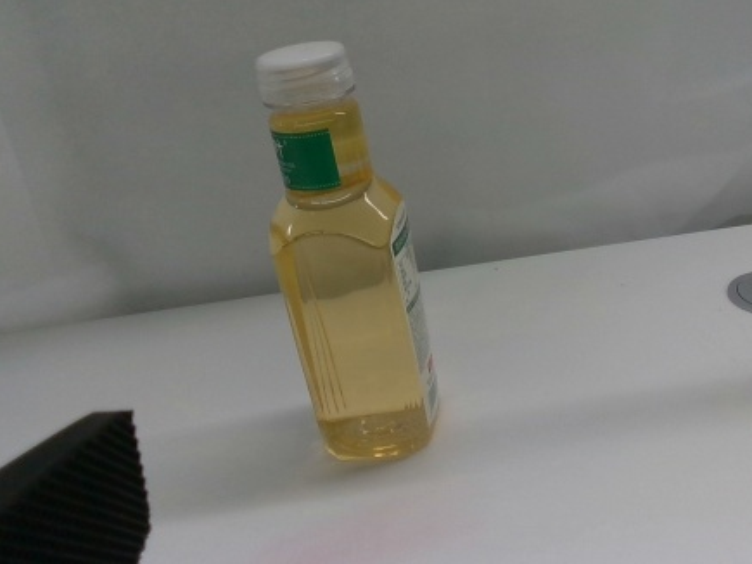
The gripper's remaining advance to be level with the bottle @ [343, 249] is 21 cm.
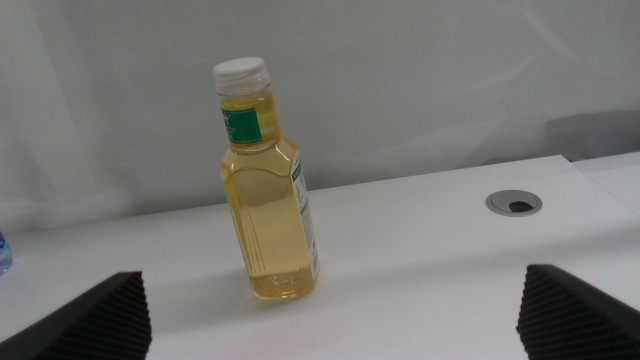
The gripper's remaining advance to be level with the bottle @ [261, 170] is 21 cm.
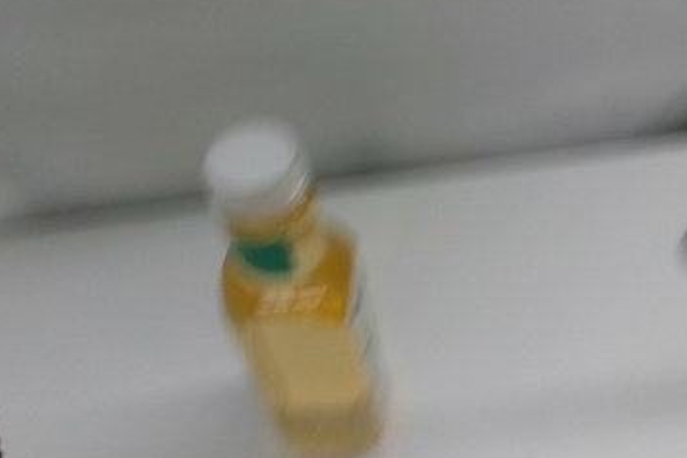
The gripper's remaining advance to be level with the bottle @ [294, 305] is 22 cm.
